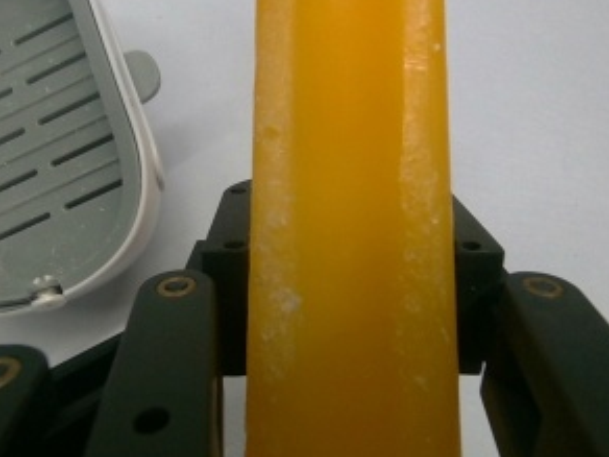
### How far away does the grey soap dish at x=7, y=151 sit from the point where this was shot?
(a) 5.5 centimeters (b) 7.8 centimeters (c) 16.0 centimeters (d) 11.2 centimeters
(c) 16.0 centimeters

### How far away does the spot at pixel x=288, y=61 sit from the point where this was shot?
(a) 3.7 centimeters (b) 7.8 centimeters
(b) 7.8 centimeters

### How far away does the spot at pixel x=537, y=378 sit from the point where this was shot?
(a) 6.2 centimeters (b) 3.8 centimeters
(a) 6.2 centimeters

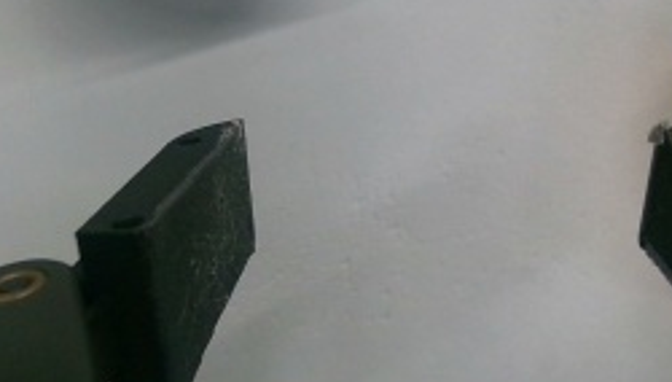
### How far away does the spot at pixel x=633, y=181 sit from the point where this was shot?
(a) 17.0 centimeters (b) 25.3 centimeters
(a) 17.0 centimeters

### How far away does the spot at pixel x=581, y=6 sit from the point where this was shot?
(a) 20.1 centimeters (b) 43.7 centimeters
(a) 20.1 centimeters

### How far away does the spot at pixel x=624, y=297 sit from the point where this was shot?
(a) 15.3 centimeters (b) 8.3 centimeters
(a) 15.3 centimeters

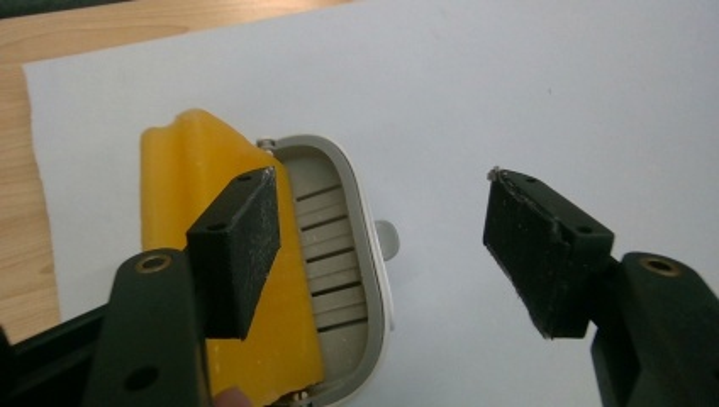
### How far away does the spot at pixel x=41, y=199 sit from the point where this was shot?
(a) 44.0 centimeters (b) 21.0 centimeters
(b) 21.0 centimeters

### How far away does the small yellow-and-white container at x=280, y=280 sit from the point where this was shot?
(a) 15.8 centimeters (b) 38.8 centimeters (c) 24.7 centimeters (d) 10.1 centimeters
(a) 15.8 centimeters

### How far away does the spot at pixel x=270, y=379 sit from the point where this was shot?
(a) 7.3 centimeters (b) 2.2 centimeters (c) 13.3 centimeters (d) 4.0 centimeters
(c) 13.3 centimeters

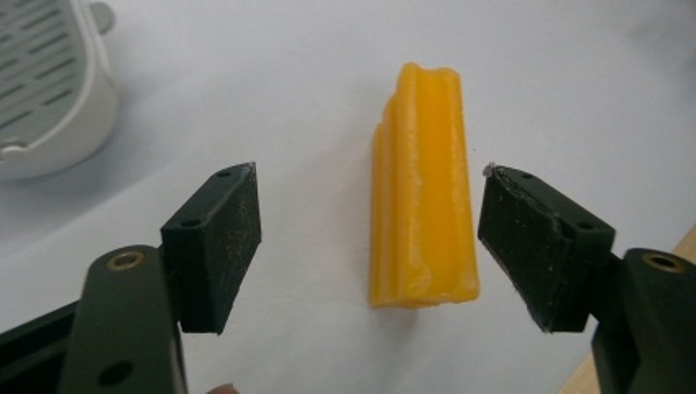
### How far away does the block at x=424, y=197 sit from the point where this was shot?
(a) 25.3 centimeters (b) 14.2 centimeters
(b) 14.2 centimeters

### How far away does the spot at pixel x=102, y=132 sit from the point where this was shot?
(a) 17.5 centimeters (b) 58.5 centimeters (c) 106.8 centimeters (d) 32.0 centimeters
(a) 17.5 centimeters

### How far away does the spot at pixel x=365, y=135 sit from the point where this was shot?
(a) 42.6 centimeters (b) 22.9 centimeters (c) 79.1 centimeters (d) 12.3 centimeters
(b) 22.9 centimeters

